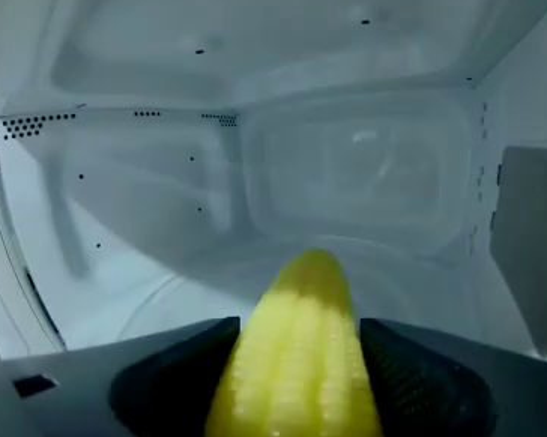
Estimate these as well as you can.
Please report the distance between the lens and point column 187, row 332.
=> around 0.080 meters
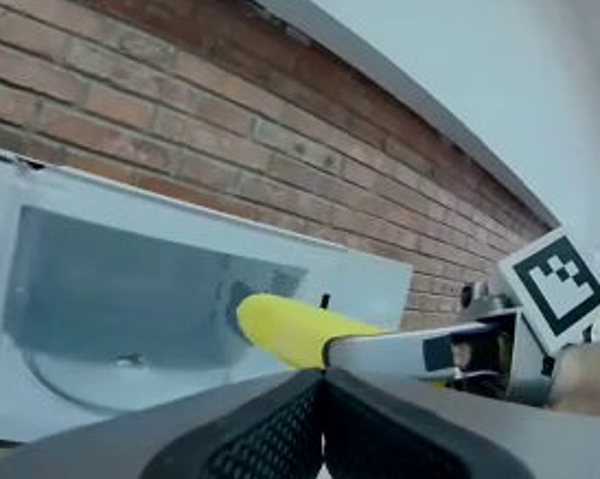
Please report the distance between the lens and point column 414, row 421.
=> around 0.075 meters
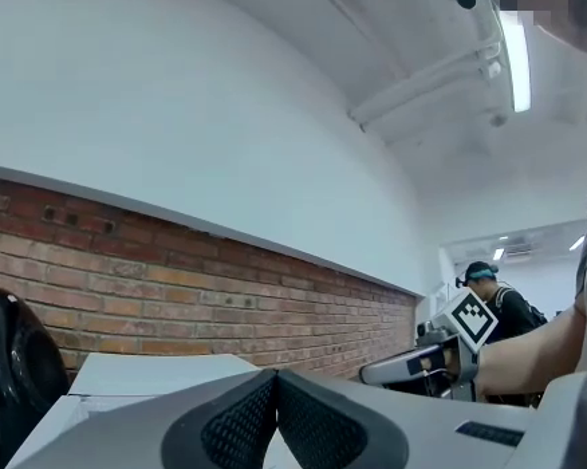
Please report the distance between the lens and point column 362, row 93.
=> around 1.726 meters
